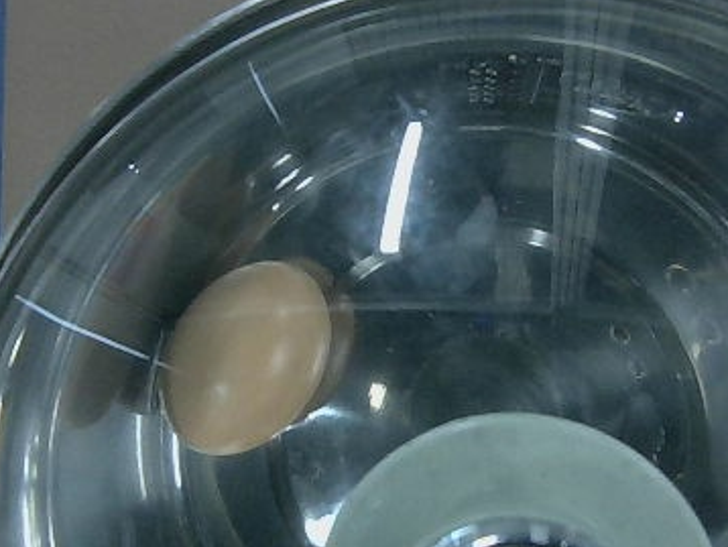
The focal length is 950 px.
1. Give the depth of the egg relative to the camera. Measure in inches.
10 inches
2. Identify the one closer to the camera: point (247, 403) or point (401, 70).
Point (401, 70)
3. From where this photo was taken, how far away is point (718, 503), in inches?
11 inches
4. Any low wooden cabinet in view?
No
